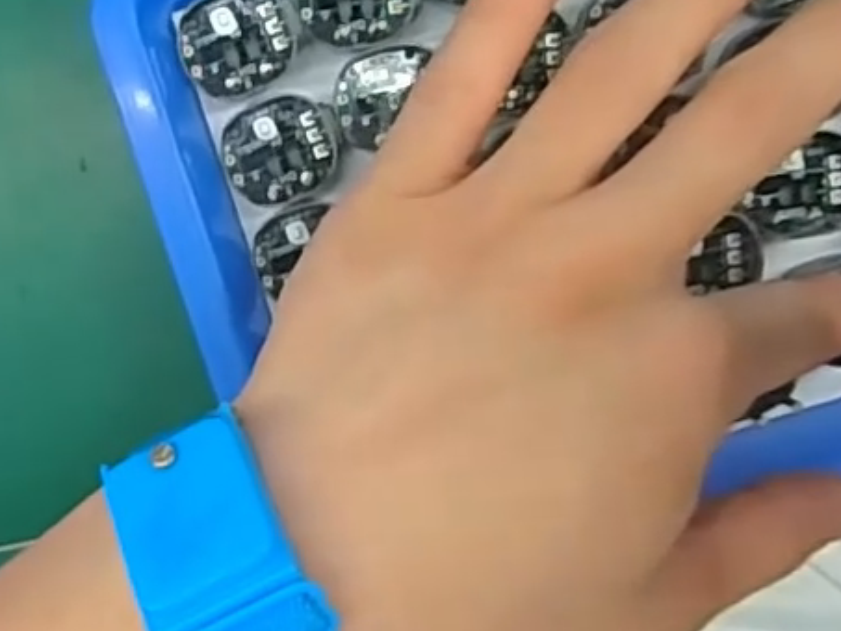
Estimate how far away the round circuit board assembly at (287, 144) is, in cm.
24.4
